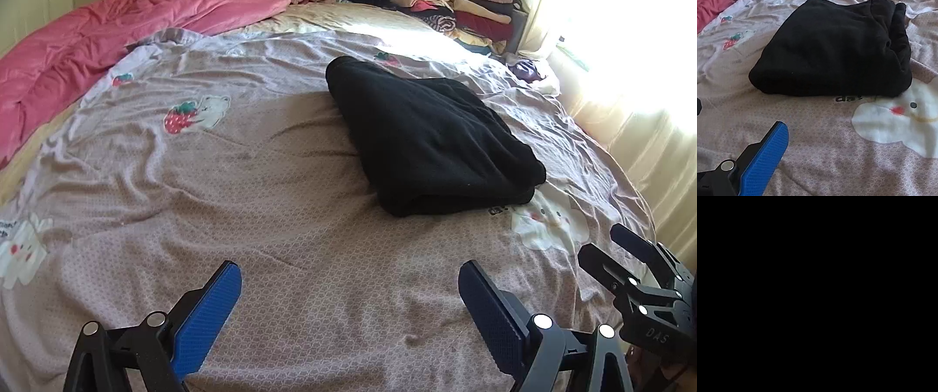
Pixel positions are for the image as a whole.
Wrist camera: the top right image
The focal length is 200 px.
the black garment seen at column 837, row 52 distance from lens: 22.0 centimeters.
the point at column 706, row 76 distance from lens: 35.1 centimeters.
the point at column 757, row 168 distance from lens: 8.4 centimeters.
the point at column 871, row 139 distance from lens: 18.0 centimeters.
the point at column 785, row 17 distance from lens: 48.9 centimeters.
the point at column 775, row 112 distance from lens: 23.7 centimeters.
